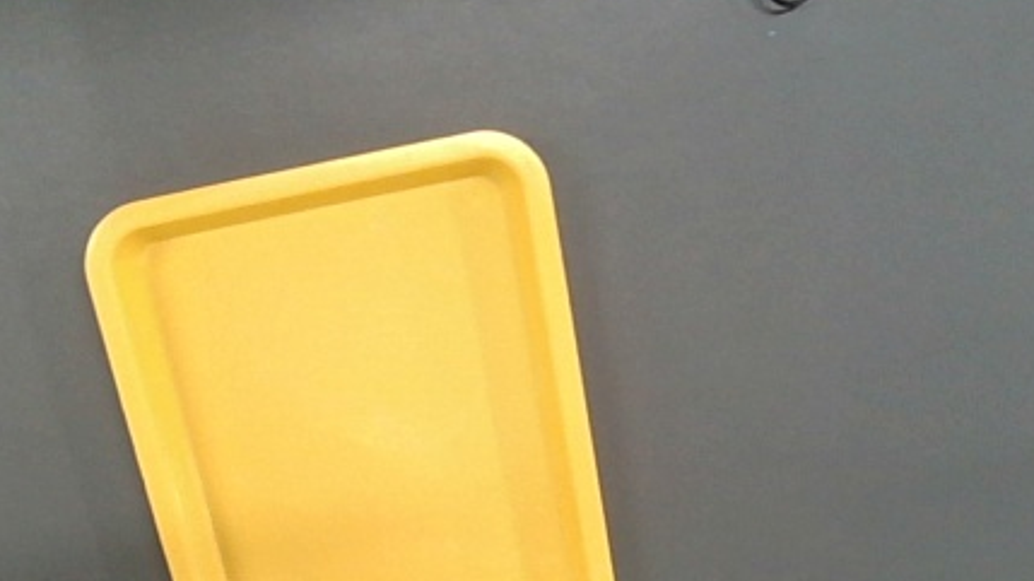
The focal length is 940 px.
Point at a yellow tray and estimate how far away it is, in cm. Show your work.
Position in the image: (126, 295)
Opposite edges: (143, 477), (585, 388)
Apparent span = √((585 - 143)² + (477 - 388)²) = 451 px
Actual span ≈ 26.7 cm
Distance from the camera = focal length × actual span / apparent span = 940 × 26.7 / 451 = 55.6 cm
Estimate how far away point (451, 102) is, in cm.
53.7
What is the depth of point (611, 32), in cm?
53.1
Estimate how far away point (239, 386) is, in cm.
56.9
